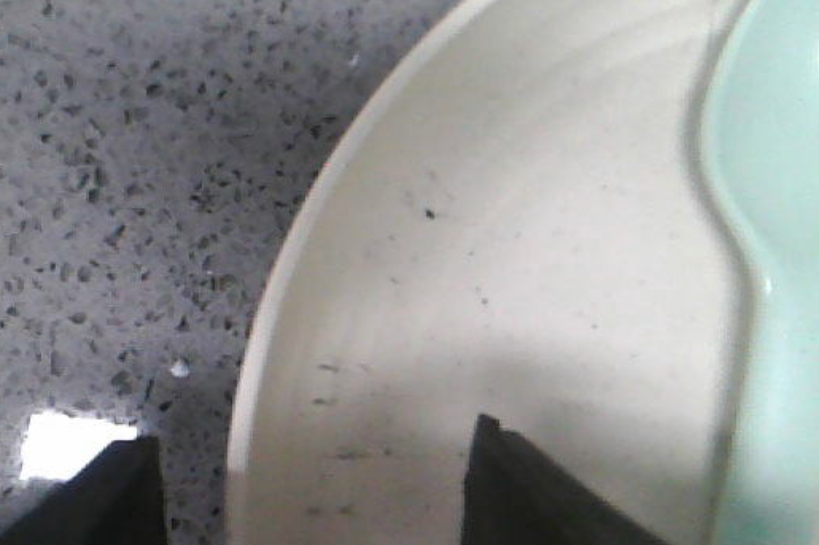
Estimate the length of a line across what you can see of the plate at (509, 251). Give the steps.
Physical size ≈ 8.4 cm
Opposite edges: (256, 319), (737, 358)
Apparent size = √((737 − 256)² + (358 − 319)²) = 483 px
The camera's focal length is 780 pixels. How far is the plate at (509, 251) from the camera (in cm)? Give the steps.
Distance = focal length × physical size / apparent size = 780 × 8.4 / 483 = 13.6 cm
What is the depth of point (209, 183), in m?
0.139
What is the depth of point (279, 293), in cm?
13.3
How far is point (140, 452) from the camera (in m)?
0.109
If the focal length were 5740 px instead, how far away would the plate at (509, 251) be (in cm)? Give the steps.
Distance = focal length × physical size / apparent size = 5740 × 8.4 / 483 = 99.8 cm
